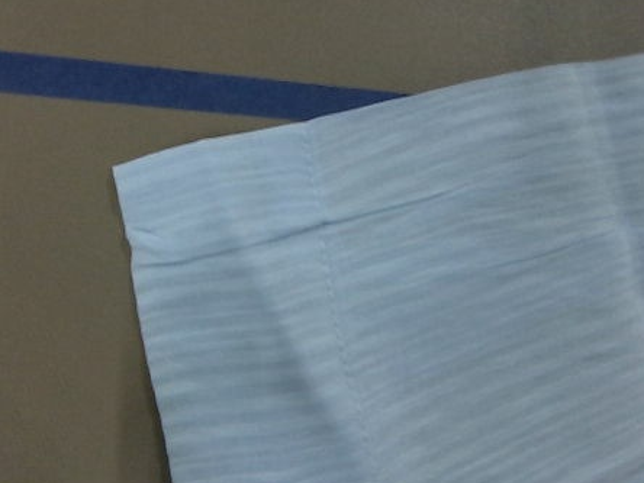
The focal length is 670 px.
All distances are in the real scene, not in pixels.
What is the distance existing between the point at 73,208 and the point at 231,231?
38 mm

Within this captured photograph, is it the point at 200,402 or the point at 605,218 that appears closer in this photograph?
the point at 200,402

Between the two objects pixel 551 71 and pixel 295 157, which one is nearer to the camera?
pixel 295 157

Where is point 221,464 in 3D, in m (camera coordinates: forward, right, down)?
(0.161, -0.024, 0.053)

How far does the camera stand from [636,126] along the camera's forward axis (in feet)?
0.651

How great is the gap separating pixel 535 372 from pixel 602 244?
0.040 metres

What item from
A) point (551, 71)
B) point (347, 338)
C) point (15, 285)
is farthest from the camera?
point (551, 71)

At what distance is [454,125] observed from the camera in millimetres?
182

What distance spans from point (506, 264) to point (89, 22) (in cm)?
12.3

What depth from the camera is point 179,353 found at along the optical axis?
0.160 m

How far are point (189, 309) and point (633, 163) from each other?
0.429ft

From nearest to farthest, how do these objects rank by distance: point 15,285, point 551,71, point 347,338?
point 15,285 < point 347,338 < point 551,71

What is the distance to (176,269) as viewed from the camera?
160 millimetres

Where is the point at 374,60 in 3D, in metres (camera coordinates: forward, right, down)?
(0.178, 0.014, -0.048)

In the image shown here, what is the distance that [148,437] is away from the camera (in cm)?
15.8

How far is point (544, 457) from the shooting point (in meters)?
0.184

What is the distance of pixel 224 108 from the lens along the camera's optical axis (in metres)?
0.166

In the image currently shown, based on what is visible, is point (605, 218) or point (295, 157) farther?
point (605, 218)

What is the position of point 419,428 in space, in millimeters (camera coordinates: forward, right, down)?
(175, 24, 47)

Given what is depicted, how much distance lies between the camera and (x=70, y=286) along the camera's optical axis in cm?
15.4

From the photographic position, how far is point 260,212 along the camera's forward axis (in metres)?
0.166

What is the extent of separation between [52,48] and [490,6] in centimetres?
11.8

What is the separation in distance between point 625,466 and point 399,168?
0.101 m
